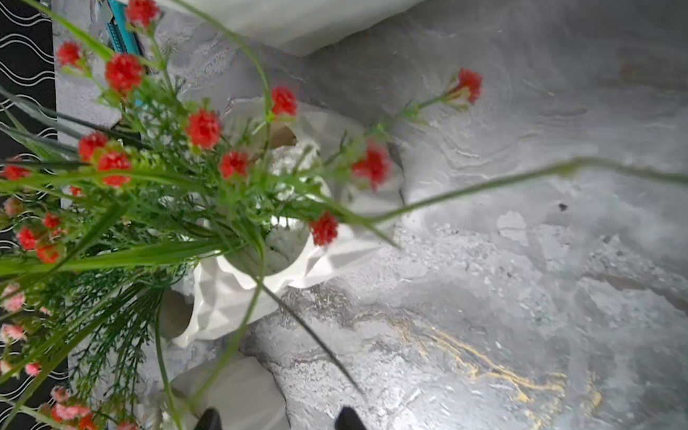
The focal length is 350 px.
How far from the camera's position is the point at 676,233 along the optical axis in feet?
0.53

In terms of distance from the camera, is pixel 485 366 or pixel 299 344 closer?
pixel 485 366

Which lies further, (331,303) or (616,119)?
(331,303)

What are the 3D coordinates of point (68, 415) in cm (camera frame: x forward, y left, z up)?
(15.1, 13.7, -9.3)

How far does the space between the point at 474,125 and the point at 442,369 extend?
4.81 inches

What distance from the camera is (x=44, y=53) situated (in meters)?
0.50

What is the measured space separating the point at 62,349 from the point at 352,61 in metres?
0.22

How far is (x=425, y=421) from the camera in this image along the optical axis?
0.688ft

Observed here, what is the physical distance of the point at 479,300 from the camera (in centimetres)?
19.5

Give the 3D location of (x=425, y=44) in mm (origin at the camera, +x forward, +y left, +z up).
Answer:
(203, -41, 84)

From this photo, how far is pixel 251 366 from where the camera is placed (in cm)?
26.0

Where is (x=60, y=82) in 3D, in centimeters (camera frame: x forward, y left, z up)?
(42.3, 38.3, 16.9)

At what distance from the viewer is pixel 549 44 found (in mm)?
179

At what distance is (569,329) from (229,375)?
0.20 metres

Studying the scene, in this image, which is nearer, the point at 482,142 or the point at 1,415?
the point at 482,142

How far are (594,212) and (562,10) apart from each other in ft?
0.27

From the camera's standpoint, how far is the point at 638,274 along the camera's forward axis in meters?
0.17

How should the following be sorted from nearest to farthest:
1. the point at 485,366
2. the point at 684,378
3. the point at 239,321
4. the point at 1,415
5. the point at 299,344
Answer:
the point at 684,378
the point at 485,366
the point at 239,321
the point at 299,344
the point at 1,415

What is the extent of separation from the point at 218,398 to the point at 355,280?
0.12 m

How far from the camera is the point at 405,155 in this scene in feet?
0.69

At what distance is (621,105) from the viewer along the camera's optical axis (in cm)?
16.8

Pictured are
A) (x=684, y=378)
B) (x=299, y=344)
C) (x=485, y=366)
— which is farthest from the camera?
(x=299, y=344)
